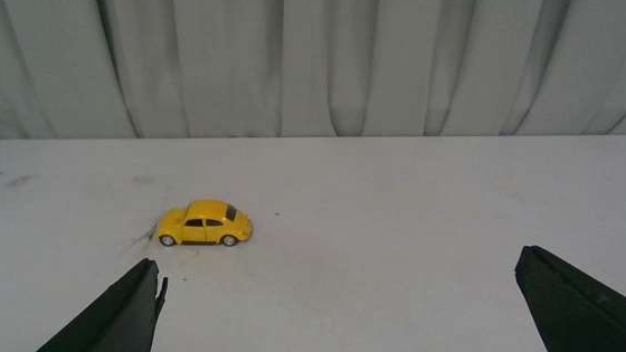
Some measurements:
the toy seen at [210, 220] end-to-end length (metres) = 0.097
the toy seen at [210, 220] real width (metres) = 0.045
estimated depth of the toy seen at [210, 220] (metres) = 0.449
